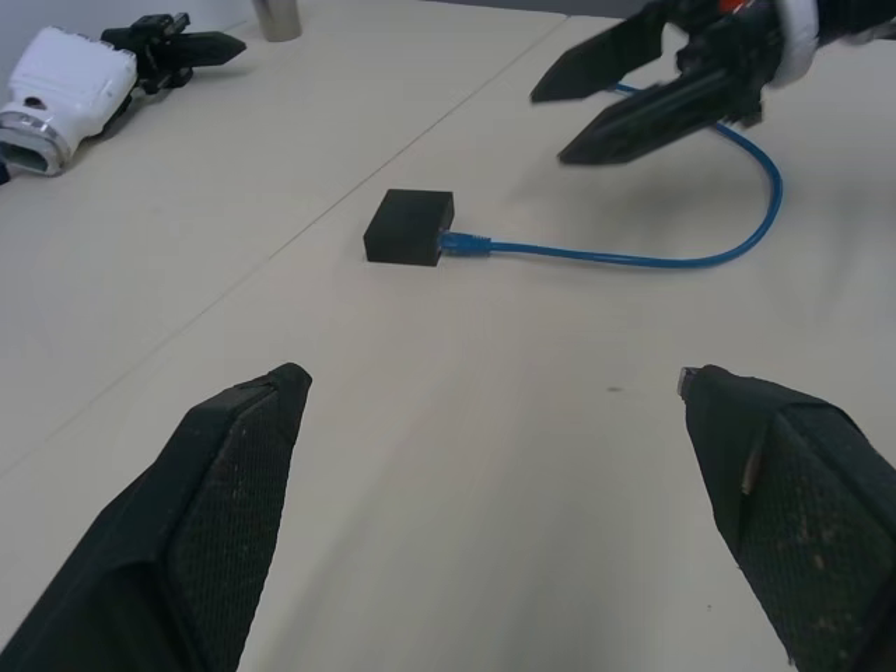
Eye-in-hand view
Q1. Confirm or deny: the small black box at (412, 217) is wider than 7.5 cm.
A1. no

